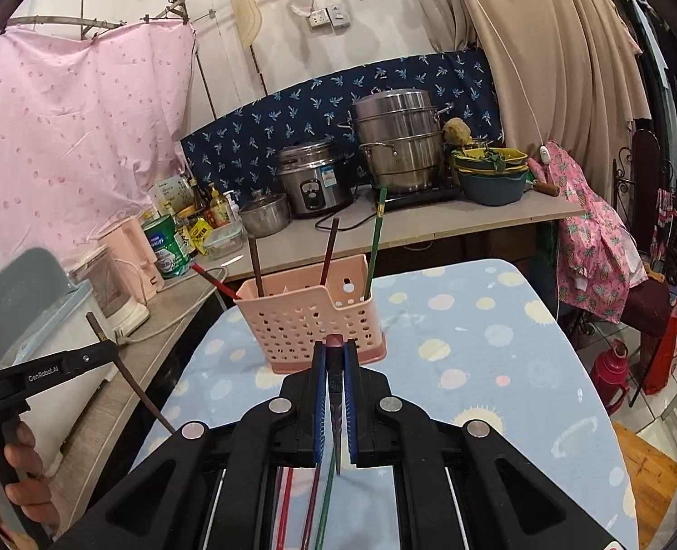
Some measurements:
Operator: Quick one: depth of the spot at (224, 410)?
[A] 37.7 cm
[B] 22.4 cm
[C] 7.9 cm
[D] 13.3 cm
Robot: [A] 37.7 cm
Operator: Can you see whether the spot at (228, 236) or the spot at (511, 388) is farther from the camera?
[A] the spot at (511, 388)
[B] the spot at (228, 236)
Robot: [B] the spot at (228, 236)
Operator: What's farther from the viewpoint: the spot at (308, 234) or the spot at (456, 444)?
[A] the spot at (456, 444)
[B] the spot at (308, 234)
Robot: [B] the spot at (308, 234)
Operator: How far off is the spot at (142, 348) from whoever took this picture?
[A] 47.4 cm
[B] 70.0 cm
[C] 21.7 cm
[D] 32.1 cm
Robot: [A] 47.4 cm
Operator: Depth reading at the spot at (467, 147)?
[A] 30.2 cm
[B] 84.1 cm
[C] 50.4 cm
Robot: [B] 84.1 cm
